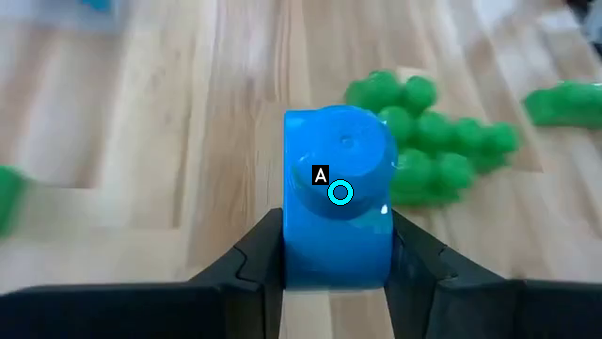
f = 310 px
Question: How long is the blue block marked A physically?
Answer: Around 2.1 inches.

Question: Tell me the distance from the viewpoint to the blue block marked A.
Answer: Around 3.0 inches.

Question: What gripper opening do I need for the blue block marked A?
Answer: Around 1.2 inches.

